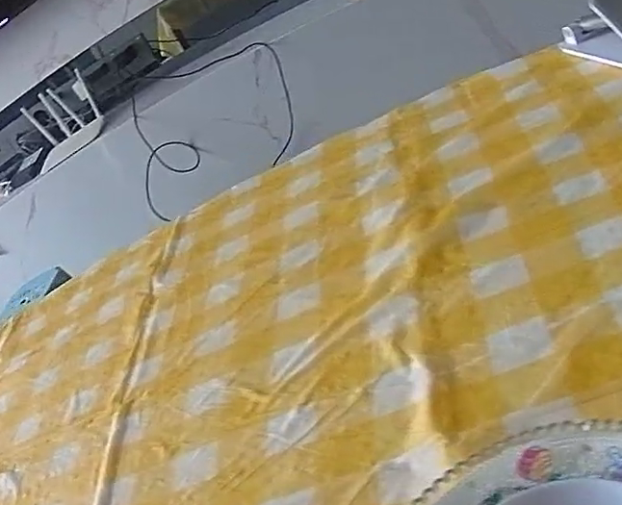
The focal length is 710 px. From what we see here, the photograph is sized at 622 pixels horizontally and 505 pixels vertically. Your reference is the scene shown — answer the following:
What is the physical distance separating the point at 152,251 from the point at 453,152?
29.7 centimetres

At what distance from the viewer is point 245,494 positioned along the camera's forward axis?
0.354 m

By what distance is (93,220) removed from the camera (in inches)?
71.30

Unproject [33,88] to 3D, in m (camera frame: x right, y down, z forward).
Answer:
(-0.775, -0.481, 1.884)

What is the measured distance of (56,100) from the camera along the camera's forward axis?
73.40 inches

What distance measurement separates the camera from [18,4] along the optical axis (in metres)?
1.676

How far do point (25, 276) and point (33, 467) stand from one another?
1516 mm

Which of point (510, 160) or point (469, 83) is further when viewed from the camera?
point (469, 83)

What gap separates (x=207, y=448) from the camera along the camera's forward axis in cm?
39.9

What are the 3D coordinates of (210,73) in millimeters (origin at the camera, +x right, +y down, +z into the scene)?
(-237, -417, 1632)

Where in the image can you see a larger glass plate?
[621, 454]

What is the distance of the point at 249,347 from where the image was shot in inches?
17.91

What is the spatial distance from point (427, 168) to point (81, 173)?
54.97 inches

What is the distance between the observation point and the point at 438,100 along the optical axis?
2.020 feet

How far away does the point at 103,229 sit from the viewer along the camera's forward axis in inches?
71.64

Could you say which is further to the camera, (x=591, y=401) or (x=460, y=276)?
(x=460, y=276)

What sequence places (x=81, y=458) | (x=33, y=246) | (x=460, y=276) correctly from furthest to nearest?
(x=33, y=246), (x=81, y=458), (x=460, y=276)

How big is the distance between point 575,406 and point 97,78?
5.902 feet
